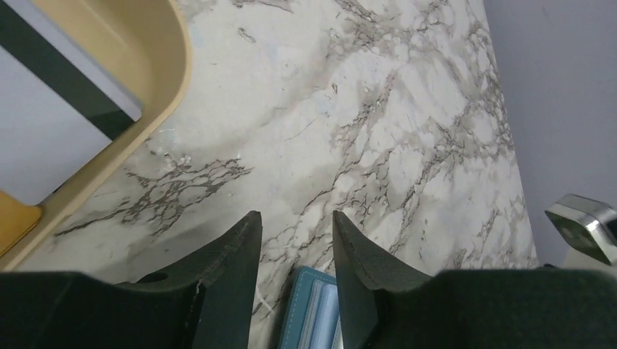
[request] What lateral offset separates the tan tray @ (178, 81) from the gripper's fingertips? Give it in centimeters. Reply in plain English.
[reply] About 4.5 cm to the left, I think.
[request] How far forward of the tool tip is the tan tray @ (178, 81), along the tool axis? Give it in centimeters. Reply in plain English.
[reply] Roughly 2.7 cm ahead of the tips.
